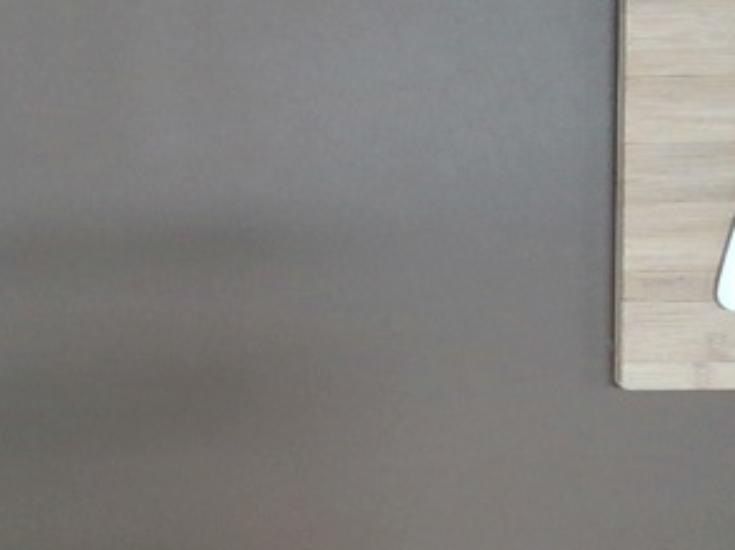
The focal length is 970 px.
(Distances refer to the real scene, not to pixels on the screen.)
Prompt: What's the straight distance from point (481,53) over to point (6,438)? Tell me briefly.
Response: 37.8 cm or so.

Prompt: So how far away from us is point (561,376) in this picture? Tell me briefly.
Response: Close to 60.3 cm.

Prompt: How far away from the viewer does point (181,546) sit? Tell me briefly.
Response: About 61.2 cm from the camera.

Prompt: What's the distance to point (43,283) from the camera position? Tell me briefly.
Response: It's roughly 58.8 cm from the lens.

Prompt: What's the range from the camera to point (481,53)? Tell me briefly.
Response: Point (481,53) sits about 57.7 cm away.

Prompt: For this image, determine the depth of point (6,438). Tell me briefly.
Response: Its depth is about 60.0 cm.

